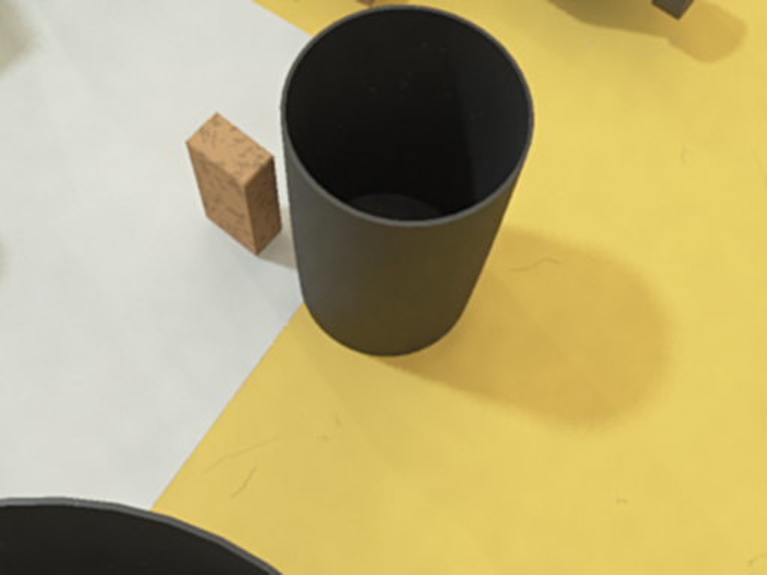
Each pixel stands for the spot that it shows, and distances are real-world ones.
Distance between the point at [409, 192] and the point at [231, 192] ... 3.1 inches
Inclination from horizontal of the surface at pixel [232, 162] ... 1°
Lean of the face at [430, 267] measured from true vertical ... 0°
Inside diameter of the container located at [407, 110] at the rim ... 2.7 inches
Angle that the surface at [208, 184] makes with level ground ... 90°
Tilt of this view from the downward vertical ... 21°
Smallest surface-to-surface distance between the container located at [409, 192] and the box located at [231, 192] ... 0.4 inches
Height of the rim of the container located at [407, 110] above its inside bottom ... 4.7 inches
